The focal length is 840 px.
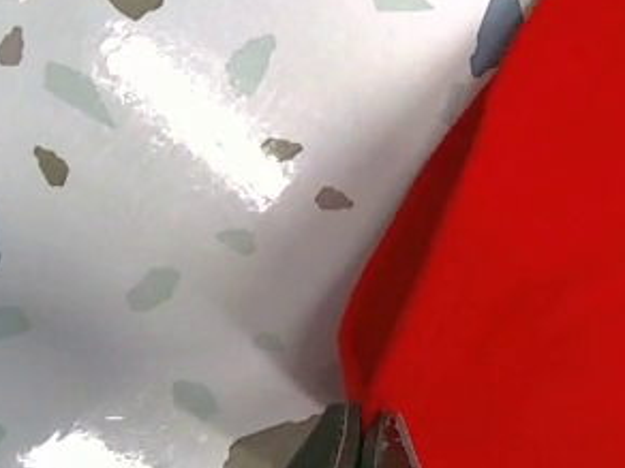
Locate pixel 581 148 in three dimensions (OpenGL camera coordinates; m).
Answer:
(0.065, 0.021, -0.199)

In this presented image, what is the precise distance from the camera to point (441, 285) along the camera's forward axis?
192mm

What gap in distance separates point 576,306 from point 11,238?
130mm

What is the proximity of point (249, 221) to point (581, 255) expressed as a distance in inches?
3.28

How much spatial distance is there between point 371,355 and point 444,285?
0.077 feet

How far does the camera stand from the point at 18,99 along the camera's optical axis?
0.515 feet

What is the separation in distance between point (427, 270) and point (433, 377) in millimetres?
26

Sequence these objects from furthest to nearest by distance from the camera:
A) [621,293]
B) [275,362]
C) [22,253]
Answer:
[621,293], [275,362], [22,253]

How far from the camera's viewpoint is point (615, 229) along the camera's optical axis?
203 millimetres

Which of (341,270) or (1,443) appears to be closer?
(1,443)

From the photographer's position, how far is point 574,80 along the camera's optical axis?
0.20m

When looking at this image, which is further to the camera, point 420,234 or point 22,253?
point 420,234

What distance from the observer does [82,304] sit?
167mm

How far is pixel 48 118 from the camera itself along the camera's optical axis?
0.16m

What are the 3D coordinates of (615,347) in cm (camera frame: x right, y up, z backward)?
(7.9, -2.9, -20.8)

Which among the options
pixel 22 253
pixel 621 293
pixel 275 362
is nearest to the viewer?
pixel 22 253

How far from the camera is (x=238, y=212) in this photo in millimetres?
176

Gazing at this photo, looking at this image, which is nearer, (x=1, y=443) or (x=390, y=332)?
(x=1, y=443)

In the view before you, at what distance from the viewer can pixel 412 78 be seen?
187 millimetres

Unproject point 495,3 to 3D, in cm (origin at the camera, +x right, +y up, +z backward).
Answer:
(4.3, 5.3, -19.3)

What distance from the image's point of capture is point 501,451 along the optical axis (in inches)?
8.01

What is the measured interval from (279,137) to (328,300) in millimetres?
38

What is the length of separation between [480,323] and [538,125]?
0.162 feet
